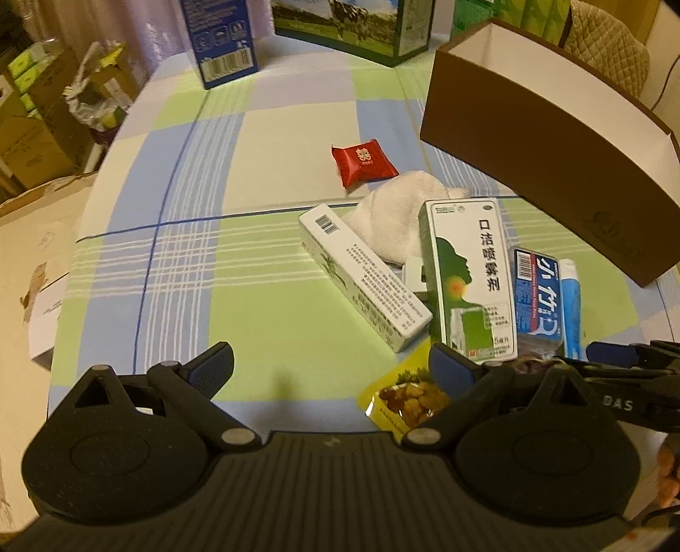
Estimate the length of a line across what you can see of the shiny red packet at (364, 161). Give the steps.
True size: about 3.9 cm
Opposite edges: (359, 144), (370, 182)
Size in the image = sqrt((370 - 359)^2 + (182 - 144)^2) = 40 px
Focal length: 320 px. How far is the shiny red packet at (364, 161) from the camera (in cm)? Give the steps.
Depth = focal length * true size / size in the image = 320 * 3.9 / 40 = 31.2 cm
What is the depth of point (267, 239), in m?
0.28
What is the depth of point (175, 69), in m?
0.45
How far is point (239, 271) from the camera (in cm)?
26.4
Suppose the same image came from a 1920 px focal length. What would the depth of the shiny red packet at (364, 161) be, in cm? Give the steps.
Depth = focal length * true size / size in the image = 1920 * 3.9 / 40 = 187.2 cm
